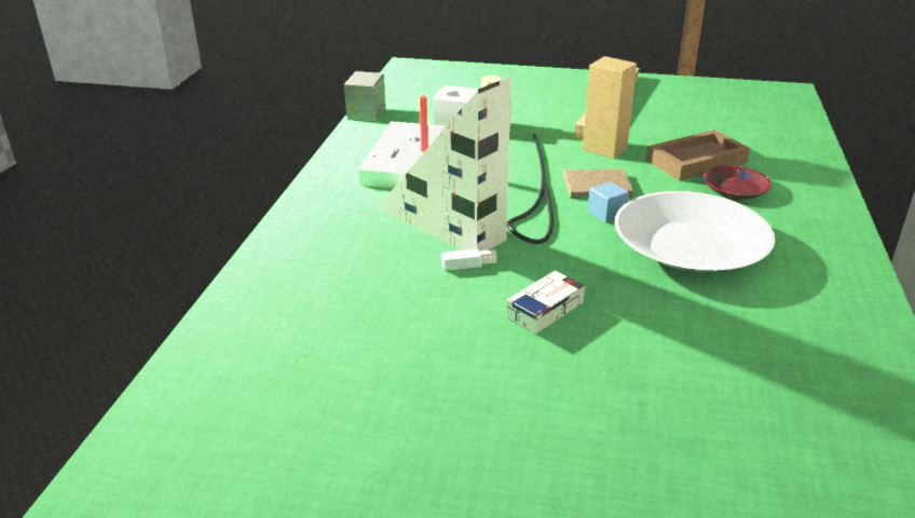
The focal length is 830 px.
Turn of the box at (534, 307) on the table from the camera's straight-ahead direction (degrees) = 46
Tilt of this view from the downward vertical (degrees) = 58
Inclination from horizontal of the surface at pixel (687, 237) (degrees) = 0
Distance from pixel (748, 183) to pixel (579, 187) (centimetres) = 18.3
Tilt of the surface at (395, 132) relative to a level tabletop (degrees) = 0
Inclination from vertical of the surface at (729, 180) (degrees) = 88
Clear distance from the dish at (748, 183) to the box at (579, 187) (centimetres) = 7.8
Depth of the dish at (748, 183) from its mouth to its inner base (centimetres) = 0.8
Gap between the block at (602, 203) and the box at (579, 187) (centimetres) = 1.5
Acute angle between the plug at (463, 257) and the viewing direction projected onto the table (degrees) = 80
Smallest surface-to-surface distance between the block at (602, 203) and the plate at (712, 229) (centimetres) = 0.6
